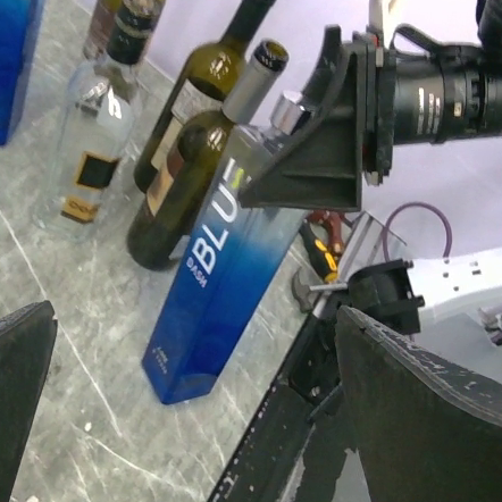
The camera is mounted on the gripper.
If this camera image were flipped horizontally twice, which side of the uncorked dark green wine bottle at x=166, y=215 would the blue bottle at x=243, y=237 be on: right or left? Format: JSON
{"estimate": "right"}
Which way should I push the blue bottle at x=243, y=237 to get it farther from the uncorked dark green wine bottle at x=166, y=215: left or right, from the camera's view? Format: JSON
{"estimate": "right"}
